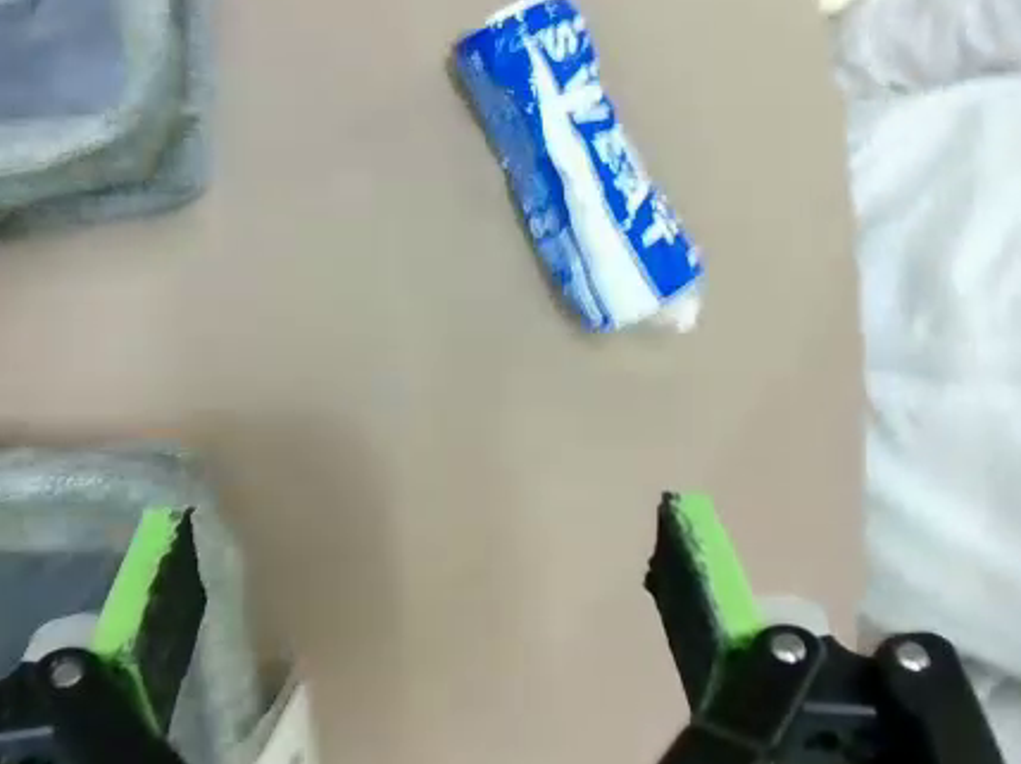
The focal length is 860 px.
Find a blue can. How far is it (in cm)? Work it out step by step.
Location: (612, 243)
Edges: (500, 10), (652, 320)
Apparent span = sqrt((652 - 500)**2 + (320 - 10)**2) = 345 px
Real span ~ 12.7 cm
Distance = focal length * real span / apparent span = 860 * 12.7 / 345 = 31.7 cm
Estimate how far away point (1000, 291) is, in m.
0.332
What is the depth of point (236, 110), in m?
0.328
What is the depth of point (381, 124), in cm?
34.0
